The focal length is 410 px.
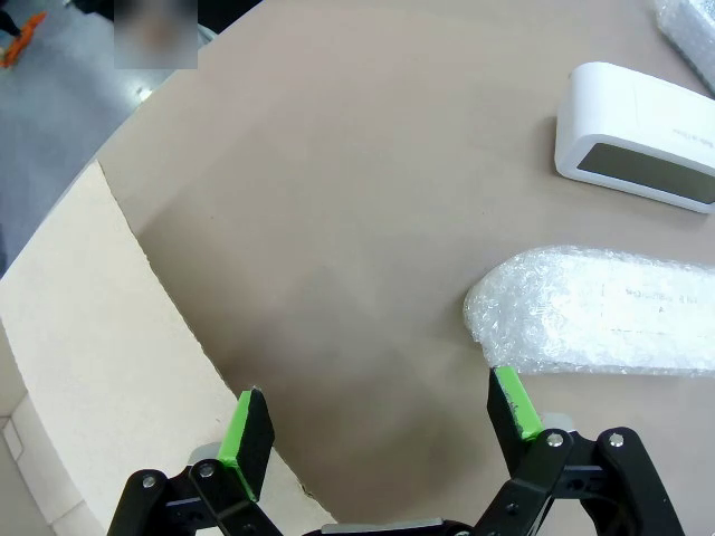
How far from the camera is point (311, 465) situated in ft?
0.794

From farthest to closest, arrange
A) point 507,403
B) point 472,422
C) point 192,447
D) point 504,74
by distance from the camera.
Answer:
point 504,74 > point 472,422 > point 192,447 > point 507,403

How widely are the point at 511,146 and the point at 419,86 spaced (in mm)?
76

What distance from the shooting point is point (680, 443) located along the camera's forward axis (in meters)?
0.194

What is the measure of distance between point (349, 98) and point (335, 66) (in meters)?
0.032

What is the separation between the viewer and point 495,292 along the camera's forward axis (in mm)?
171

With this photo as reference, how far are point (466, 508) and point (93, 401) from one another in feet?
0.735

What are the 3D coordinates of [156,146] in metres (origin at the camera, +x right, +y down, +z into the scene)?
(-0.163, -0.102, 0.295)

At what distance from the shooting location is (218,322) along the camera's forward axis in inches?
10.45

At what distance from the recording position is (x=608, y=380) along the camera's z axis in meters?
0.213

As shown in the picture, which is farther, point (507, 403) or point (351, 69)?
point (351, 69)

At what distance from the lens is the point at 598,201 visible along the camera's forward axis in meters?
0.227

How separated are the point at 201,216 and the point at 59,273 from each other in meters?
0.121

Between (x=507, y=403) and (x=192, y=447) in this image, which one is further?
(x=192, y=447)

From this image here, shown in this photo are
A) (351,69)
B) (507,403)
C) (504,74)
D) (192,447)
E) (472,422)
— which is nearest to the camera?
(507,403)

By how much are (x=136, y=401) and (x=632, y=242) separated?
293mm

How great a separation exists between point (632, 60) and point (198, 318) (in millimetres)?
382

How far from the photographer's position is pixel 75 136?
1.478 meters

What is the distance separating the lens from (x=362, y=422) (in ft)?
0.786

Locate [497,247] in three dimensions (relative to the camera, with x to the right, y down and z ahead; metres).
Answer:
(0.087, -0.015, 0.236)

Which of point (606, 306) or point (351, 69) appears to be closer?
point (606, 306)

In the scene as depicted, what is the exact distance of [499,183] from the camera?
0.790 ft

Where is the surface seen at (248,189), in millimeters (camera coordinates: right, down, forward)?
(-75, -57, 273)
